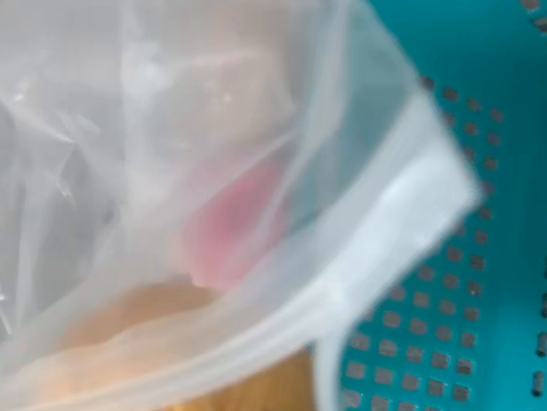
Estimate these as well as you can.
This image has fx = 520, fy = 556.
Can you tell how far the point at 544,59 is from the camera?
244 mm
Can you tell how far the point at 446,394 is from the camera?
236 mm
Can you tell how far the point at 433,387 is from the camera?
235 mm
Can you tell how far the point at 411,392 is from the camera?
232 mm
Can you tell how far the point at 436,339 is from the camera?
239 mm
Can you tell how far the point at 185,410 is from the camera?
71 mm
